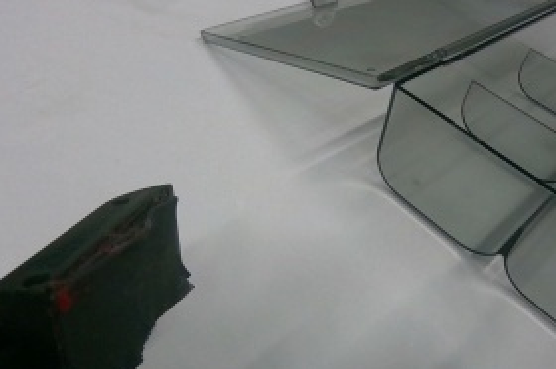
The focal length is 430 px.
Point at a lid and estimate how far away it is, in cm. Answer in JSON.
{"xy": [427, 14], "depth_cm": 27.8}
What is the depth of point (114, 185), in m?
0.157
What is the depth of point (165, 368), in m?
0.118
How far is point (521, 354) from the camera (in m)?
0.137
